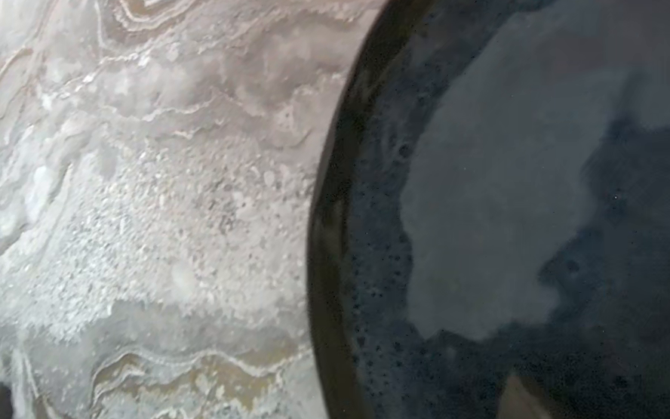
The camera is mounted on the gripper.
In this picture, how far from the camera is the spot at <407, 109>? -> About 117 mm.
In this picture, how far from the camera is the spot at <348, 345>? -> About 123 mm.
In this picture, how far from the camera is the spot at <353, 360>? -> About 122 mm.
